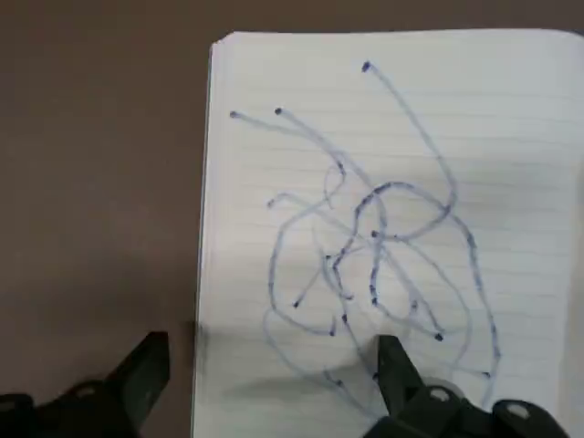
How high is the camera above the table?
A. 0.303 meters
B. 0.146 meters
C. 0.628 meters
B
